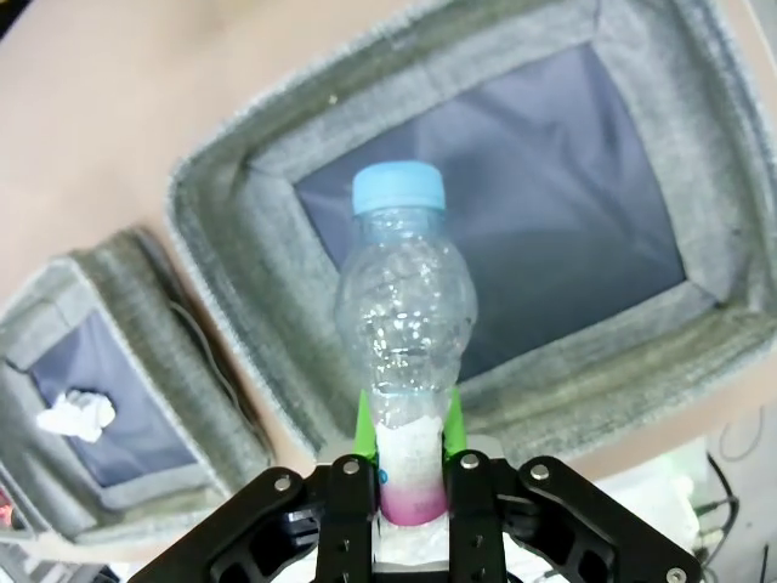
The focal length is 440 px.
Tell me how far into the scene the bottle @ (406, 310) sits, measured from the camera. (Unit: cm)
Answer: 11.4 cm
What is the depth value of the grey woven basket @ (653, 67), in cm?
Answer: 20.1 cm
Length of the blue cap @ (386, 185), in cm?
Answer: 2.7 cm
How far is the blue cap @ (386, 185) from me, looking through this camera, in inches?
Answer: 5.0 in
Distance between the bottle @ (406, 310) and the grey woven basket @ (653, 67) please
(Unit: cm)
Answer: 22.5 cm
